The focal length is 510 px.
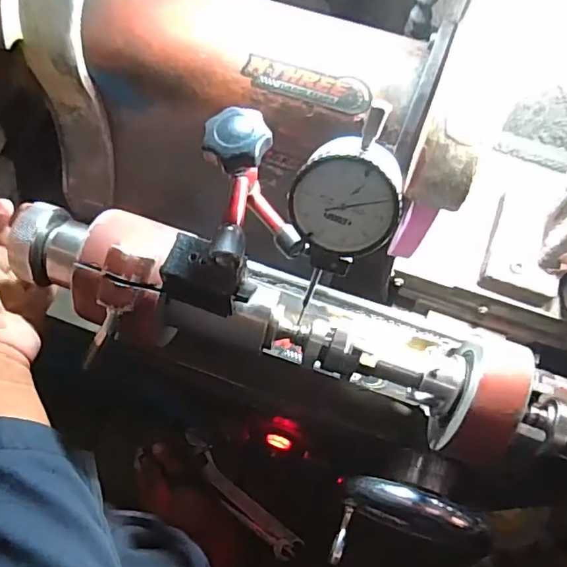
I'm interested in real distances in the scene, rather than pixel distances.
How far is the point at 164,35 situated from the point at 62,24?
7.9 centimetres

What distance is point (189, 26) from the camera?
40.7cm

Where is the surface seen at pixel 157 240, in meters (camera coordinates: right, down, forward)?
(-0.087, -0.026, 0.351)

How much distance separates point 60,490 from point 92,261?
0.148 meters

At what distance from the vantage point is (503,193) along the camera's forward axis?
0.469m

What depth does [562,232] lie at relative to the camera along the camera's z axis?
1.423 feet

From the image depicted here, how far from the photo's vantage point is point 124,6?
0.412m

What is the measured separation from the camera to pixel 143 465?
82.0cm

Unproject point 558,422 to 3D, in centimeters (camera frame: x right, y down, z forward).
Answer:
(16.9, 8.9, 32.4)

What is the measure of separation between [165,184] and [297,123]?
16.1 cm

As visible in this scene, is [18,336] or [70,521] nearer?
[70,521]

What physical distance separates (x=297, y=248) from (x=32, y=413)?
212 millimetres

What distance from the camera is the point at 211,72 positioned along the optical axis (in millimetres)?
407

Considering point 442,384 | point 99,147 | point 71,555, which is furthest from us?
point 99,147

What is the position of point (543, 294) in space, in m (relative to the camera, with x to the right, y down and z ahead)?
(0.219, 0.015, 0.463)

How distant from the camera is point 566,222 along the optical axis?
0.430 metres

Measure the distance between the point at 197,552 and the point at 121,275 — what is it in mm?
323

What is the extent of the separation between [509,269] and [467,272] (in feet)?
0.116

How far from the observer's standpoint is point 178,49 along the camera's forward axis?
1.339 ft

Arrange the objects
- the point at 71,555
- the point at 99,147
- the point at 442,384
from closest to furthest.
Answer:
1. the point at 71,555
2. the point at 442,384
3. the point at 99,147

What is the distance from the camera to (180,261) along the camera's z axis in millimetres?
309

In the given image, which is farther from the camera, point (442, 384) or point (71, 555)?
point (442, 384)
